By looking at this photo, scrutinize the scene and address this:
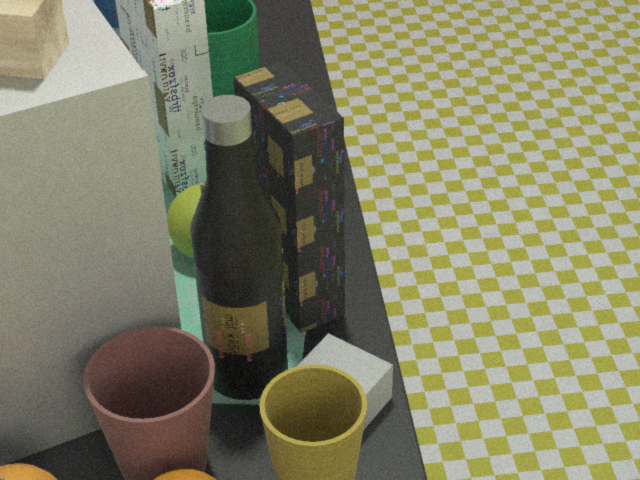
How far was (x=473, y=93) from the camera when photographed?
2417 mm

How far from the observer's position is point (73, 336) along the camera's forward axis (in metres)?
0.763

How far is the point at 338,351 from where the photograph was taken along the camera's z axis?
83.2 centimetres

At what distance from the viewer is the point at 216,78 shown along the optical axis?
111.1cm

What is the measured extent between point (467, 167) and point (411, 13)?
0.583 metres

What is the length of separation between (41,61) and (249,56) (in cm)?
46.6

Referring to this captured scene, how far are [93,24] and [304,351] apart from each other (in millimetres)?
298

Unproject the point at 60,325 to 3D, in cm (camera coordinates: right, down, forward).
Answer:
(-16.6, 5.5, 75.3)

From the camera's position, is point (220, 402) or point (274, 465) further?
point (220, 402)

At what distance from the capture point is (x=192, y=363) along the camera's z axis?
2.553 feet

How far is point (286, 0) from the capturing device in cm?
128.4

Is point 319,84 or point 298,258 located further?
point 319,84

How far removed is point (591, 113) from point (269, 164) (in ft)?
5.400

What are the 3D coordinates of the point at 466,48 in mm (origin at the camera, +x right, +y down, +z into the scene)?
(317, -415, 2549)

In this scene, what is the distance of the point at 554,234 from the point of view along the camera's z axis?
2.075 m

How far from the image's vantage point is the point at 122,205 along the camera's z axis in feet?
2.358

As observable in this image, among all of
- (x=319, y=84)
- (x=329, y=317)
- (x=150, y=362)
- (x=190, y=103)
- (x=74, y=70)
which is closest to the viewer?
(x=74, y=70)
